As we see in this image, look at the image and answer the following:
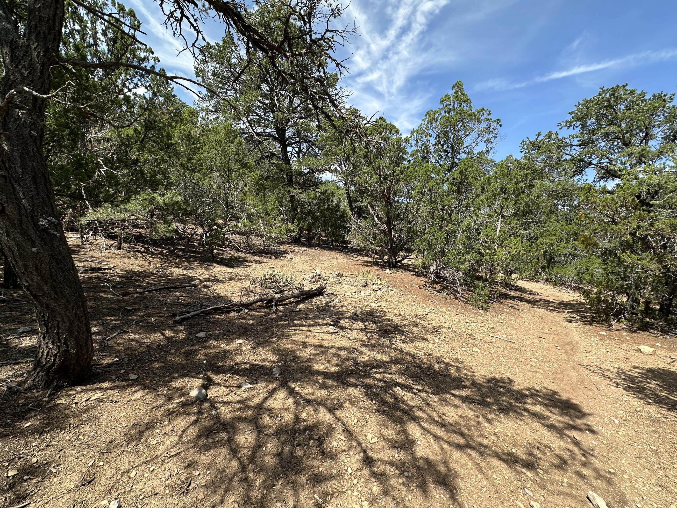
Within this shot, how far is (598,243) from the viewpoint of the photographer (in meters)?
6.98

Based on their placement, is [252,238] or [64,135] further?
[252,238]

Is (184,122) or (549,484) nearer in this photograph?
(549,484)

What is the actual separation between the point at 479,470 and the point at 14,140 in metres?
5.40

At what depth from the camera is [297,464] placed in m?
2.41

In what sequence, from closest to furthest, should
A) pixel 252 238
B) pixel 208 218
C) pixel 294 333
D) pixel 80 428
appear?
pixel 80 428
pixel 294 333
pixel 208 218
pixel 252 238

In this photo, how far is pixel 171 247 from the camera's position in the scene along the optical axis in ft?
34.2

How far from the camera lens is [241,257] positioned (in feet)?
37.4

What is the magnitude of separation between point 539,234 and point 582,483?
9685mm

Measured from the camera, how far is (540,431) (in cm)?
322

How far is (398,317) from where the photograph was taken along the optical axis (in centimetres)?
635

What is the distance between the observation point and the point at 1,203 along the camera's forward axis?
2.20 metres

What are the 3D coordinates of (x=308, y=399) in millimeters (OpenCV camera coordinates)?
(-372, 1820, 3217)

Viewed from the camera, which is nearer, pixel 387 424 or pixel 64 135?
pixel 387 424

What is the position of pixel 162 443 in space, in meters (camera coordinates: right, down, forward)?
(-1.65, 1.77, 2.42)

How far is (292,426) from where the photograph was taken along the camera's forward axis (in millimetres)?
2799

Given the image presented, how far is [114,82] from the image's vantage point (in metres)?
6.27

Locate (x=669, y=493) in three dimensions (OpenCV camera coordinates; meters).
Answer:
(3.36, 2.42, 2.58)

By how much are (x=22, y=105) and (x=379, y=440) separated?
4.26 meters

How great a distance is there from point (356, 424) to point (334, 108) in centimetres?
350

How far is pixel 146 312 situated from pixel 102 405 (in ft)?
8.46

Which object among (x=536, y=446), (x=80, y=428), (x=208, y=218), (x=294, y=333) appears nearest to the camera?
(x=80, y=428)

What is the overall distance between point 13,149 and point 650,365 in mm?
10223
